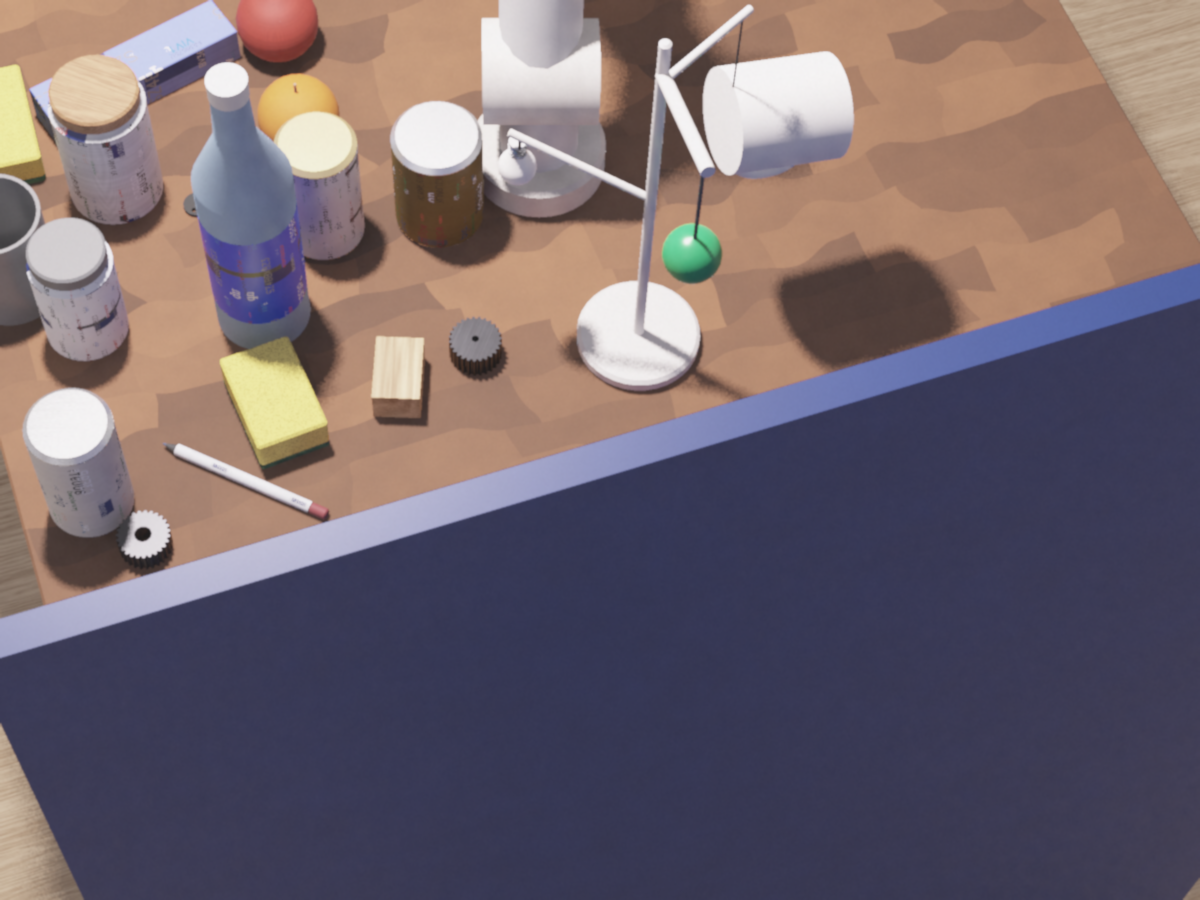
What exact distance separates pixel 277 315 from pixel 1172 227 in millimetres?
760

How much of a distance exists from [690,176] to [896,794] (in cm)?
55.9

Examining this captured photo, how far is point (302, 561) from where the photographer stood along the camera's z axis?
1.148m

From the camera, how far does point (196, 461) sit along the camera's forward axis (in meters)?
1.845

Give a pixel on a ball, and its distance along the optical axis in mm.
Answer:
(692, 254), 1643 mm

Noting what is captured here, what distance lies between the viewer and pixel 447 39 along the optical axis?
2071 millimetres

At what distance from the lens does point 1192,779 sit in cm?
207.1

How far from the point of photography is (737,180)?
200.7cm

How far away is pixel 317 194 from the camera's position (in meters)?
1.866

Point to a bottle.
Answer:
(248, 220)

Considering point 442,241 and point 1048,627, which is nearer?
point 1048,627

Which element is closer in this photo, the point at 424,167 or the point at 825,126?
the point at 825,126

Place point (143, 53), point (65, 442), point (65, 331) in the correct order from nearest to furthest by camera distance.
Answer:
point (65, 442) < point (65, 331) < point (143, 53)

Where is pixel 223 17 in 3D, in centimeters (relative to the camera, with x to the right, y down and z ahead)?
(-32.5, -37.4, 202.9)

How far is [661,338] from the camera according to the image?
1909mm

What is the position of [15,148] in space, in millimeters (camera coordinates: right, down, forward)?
(-487, -251, 1955)

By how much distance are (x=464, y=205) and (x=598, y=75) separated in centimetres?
15.8

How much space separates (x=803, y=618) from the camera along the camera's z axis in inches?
56.33

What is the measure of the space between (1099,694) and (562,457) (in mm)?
729
